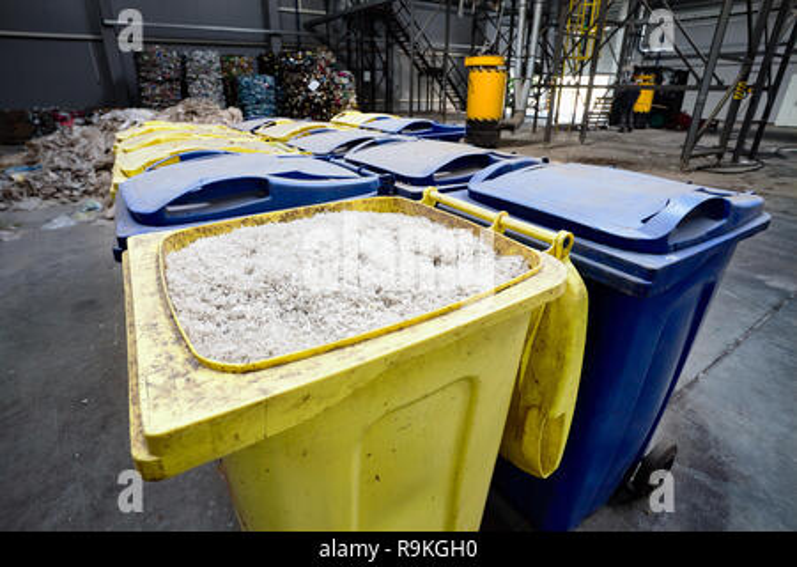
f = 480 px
How far into the scene is the blue bin lid @ 613,206, counting from the camera (mm)?

974

